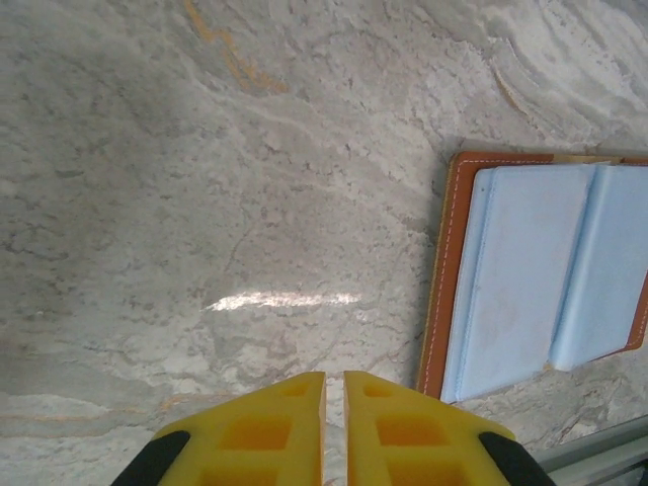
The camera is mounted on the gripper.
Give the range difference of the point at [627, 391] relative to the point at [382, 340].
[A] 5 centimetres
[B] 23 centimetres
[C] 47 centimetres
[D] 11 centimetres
[D]
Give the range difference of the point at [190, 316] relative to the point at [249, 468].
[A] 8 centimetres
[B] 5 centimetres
[B]
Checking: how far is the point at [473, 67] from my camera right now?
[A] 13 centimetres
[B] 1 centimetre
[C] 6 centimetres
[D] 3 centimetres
[A]
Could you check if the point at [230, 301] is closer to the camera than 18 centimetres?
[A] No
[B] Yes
[B]
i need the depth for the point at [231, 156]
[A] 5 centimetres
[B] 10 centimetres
[B]
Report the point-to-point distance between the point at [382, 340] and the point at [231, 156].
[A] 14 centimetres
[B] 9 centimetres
[B]
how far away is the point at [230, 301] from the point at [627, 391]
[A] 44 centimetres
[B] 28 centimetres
[B]
